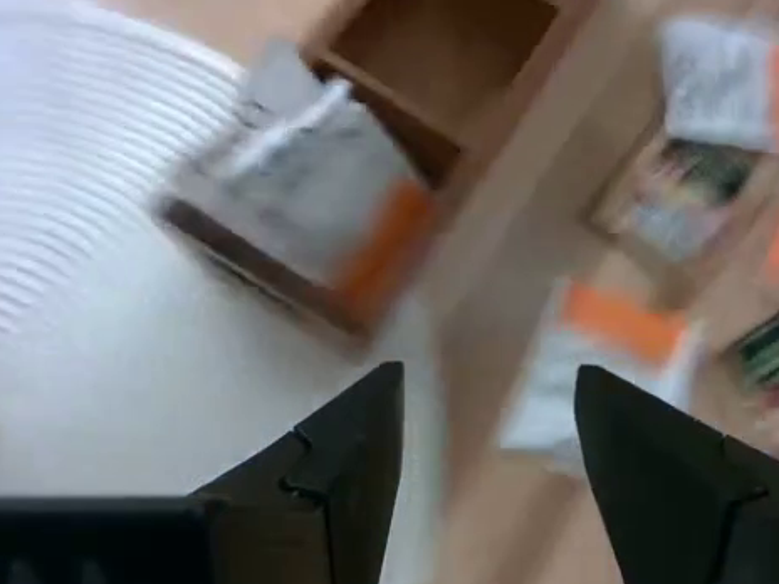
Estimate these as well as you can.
Need the left-right offset of the white disc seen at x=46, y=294 wrt the fingertips. Give it in millimetres. Use signs: + is left. -> +164
Need the left-right offset of the orange-and-white sachet wrt the fingertips. Give it in millimetres. Count left as positive. -> +54
How big a vertical shift, in the tool frame, aims the gripper at the orange-and-white sachet, in millimetres? Count up as positive. -> +30
How far in front of the tool tip does the white disc sit along the approach axis, ignoring sideways offset, in millimetres? -> 96
